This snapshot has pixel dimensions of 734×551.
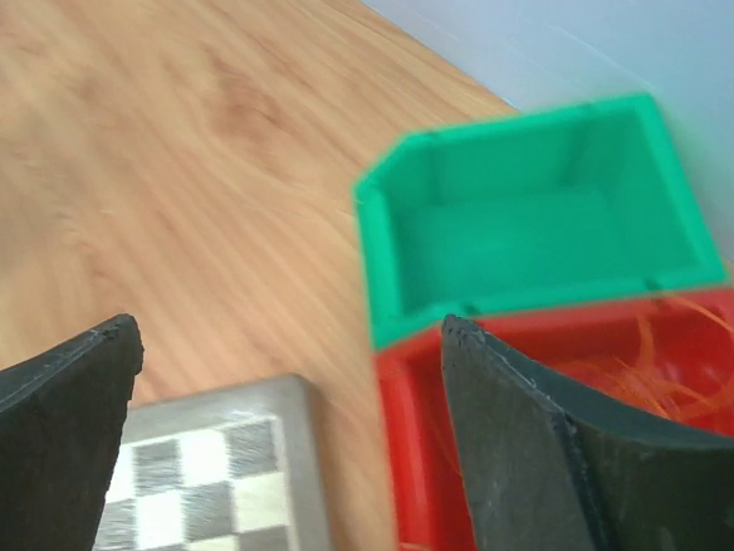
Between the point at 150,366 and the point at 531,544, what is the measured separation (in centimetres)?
33.4

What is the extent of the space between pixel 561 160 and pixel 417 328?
0.511 feet

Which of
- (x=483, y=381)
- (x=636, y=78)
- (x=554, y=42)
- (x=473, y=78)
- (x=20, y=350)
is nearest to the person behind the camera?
(x=483, y=381)

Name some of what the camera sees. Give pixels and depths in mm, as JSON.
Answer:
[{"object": "red bin", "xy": [414, 450], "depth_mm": 295}]

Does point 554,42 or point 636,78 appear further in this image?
point 554,42

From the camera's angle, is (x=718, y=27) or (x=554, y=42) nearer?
(x=718, y=27)

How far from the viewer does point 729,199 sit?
1.097 ft

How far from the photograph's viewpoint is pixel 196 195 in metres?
0.42

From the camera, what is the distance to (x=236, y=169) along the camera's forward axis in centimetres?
42.9

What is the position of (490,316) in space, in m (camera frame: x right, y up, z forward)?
(0.062, -0.021, 0.283)

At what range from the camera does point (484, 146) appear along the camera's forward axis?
33.8cm

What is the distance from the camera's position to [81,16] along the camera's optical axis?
20.57 inches

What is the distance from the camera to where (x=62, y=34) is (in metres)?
0.52

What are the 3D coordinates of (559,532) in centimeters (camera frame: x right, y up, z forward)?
(2.7, -3.7, 8.2)

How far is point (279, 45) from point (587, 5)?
0.869ft

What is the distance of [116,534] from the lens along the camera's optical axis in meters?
0.31

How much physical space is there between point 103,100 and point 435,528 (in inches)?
17.65

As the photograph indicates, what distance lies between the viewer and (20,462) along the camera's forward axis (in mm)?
83
